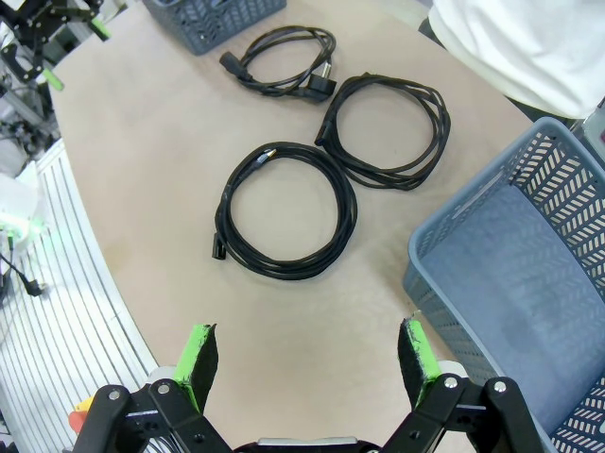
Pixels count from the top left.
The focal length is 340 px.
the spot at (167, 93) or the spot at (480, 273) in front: the spot at (480, 273)
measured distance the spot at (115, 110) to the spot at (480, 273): 610 millimetres
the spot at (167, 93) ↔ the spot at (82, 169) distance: 191 millimetres
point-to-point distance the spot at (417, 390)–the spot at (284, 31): 565 millimetres
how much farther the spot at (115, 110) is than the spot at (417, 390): 412 millimetres
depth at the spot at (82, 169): 482 millimetres
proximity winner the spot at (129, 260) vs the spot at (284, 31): the spot at (129, 260)
